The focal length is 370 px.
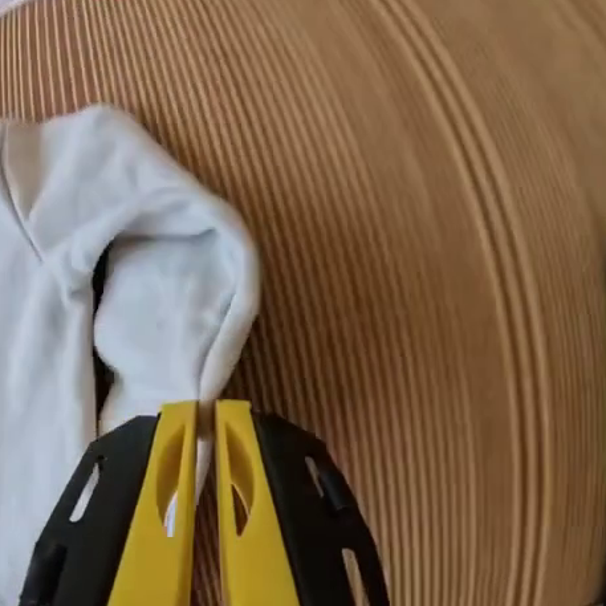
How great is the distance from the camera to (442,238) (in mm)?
244

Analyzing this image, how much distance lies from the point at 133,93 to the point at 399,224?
0.22 meters

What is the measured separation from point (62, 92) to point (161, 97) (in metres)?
0.10

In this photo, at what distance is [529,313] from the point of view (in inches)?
9.45

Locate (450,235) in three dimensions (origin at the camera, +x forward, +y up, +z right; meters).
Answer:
(0.245, 0.047, 0.096)

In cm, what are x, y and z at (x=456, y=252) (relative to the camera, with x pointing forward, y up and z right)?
(24.2, 3.6, 10.0)

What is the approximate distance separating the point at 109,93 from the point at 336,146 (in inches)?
7.08

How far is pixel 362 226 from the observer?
244mm

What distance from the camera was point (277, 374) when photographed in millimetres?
227

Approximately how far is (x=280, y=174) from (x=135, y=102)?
0.13 m

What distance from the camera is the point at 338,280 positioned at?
0.24m

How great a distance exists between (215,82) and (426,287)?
203mm

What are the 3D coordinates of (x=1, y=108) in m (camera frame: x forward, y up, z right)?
(0.260, 0.209, -0.256)

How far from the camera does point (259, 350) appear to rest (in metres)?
0.23

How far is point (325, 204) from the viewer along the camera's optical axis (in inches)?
9.65

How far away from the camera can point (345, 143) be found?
25.1 cm

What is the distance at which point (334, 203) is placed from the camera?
0.805 feet

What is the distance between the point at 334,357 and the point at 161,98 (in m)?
0.23
